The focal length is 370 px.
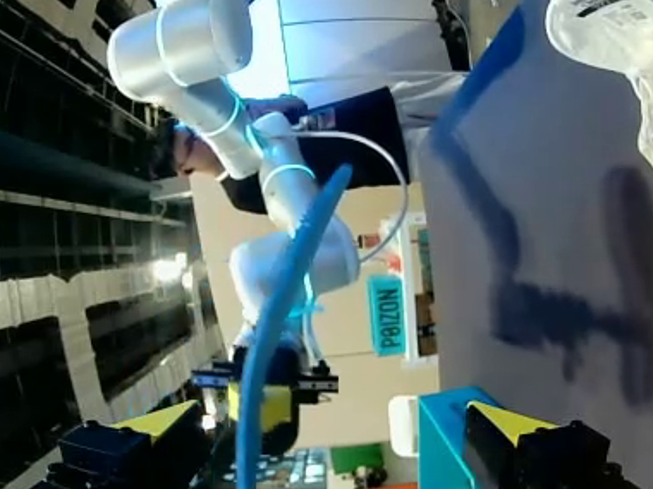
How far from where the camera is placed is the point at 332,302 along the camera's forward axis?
2.427m

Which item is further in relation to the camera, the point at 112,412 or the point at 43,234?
the point at 112,412

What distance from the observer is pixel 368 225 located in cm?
220.9

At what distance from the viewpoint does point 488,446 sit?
7.6 cm

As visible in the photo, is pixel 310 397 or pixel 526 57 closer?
pixel 310 397

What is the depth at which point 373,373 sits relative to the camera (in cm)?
250.7

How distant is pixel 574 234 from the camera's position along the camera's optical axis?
0.369 metres

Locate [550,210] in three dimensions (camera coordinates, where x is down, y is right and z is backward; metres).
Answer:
(-0.051, 0.299, -0.420)

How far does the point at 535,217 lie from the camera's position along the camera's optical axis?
463 mm

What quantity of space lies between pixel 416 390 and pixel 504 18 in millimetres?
2550

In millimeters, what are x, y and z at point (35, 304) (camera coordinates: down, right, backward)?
(725, -3979, -3725)

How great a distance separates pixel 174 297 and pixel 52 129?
414.7cm

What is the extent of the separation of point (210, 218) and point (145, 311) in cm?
474.8

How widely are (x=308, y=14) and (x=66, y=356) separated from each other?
5246 mm

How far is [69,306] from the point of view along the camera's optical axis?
4331 mm

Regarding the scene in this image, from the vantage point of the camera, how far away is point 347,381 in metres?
2.519

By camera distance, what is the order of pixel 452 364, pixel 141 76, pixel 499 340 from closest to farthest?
pixel 141 76, pixel 499 340, pixel 452 364

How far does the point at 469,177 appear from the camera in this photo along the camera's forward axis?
0.695 m

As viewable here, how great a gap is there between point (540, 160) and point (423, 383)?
2398 mm

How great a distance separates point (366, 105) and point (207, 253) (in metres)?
1.536

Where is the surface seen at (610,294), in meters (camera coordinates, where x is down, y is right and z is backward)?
(0.048, 0.308, -0.303)

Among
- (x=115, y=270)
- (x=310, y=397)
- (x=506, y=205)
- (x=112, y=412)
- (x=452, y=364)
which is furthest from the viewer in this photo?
(x=115, y=270)

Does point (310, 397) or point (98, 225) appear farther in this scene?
point (98, 225)
